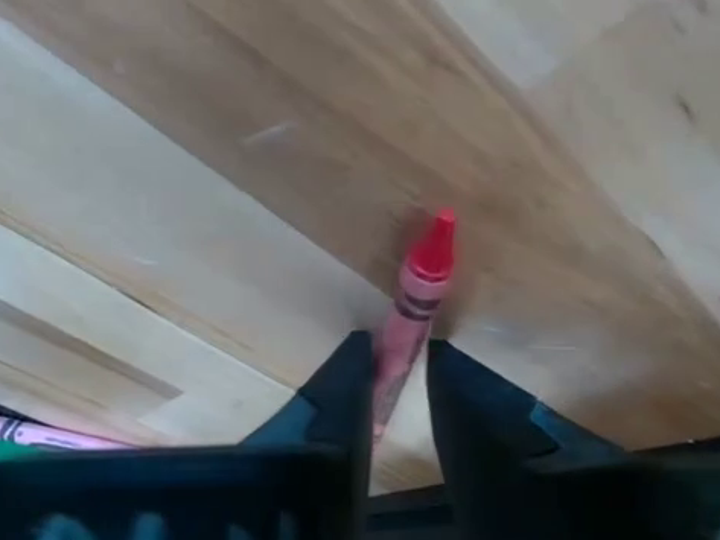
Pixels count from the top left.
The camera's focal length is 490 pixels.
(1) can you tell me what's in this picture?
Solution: a close-up view from a gripper with dark fingers around a crayon on a wooden surface, with part of another pinkish crayon-like item at the lower left edge.
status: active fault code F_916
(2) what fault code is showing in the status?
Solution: the fault code is F_916.
(3) closest to cam between the spot at pixel column 72, row 420 and the spot at pixel column 238, row 99? Answer in a sentence.
Solution: Checking the spot at pixel column 72, row 420 against the spot at pixel column 238, row 99, the one with less depth is the spot at pixel column 238, row 99.
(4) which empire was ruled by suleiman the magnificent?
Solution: he ruled the ottoman empire.
(5) The spot at pixel column 328, row 371: more than 4 centimeters from the lens or not? True or false?
Solution: True.
(6) From where the camera sits, does the spot at pixel column 229, row 343 lie nearer than the spot at pixel column 254, row 189? True or false?
Solution: False.
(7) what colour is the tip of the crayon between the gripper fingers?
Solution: the tip is red.
(8) Which is nearer to the camera, would you say: the red crayon at column 419, row 294 or the spot at pixel column 567, row 414? Answer in a sentence.
Solution: Of the red crayon at column 419, row 294 and the spot at pixel column 567, row 414, the lower depth value goes to the red crayon at column 419, row 294.
